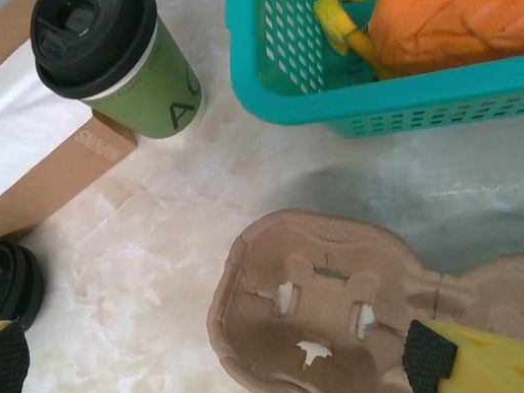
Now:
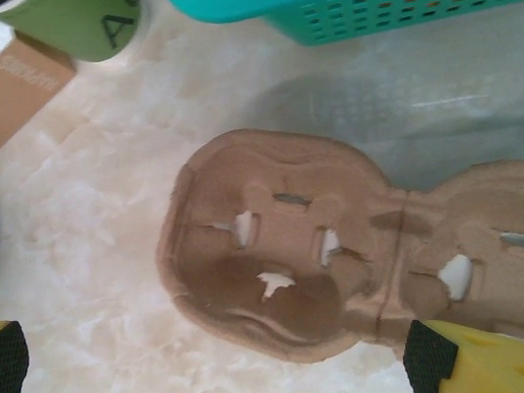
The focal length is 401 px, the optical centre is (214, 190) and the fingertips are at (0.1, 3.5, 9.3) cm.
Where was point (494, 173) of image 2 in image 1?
[521, 263]
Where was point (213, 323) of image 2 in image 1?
[259, 385]
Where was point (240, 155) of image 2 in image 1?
[288, 232]
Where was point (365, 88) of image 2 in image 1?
[398, 177]
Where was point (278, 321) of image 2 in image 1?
[319, 389]
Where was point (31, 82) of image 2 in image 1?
[99, 153]
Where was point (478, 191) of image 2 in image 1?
[507, 279]
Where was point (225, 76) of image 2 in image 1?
[273, 159]
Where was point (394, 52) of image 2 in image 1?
[426, 147]
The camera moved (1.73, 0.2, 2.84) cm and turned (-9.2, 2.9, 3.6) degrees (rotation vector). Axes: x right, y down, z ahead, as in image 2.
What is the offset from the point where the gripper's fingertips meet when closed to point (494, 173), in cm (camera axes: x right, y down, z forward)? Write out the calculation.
In image 1: (521, 263)
Lens distortion: small
With the camera's turn undone = (521, 263) rotated by (9.2, -2.9, -3.6) degrees = (488, 179)
Parallax in x = 488 − 494 = -6 px, too small to triangulate
Estimated depth ≈ 15.5 cm
Right of the camera ≈ 11.0 cm
Down from the camera ≈ -0.7 cm
From the fingertips = (right, down, depth) − fingertips = (11.0, -0.7, 15.5) − (0.1, 3.5, 9.3) = (10.9, -4.2, 6.2) cm
Between the fingers? no
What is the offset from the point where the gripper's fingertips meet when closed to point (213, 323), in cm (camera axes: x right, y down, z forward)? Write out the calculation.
In image 1: (259, 385)
Lens distortion: small
With the camera's turn undone = (259, 385) rotated by (9.2, -2.9, -3.6) degrees = (246, 308)
Parallax in x = 246 − 213 = 33 px
Pixels from centre = 246 − 214 = 32 px
Depth = (focal length × move right − pixels from centre × move ahead) ÷ parallax = (401 × 1.73 − 32 × 2.84) ÷ 33 = (693.73 − 90.88) ÷ 33 = 602.85 ÷ 33 = 18.3 cm
Right of the camera = (x − centre x) × depth ÷ focal length = (213 − 214) × 18.3 ÷ 401 = 0.0 cm
Down from the camera = (y − centre y) × depth ÷ focal length = (323 − 190) × 18.3 ÷ 401 = 6.1 cm
From the fingertips = (right, down, depth) − fingertips = (0.0, 6.1, 18.3) − (0.1, 3.5, 9.3) = (-0.1, 2.6, 9.0) cm
Between the fingers? no
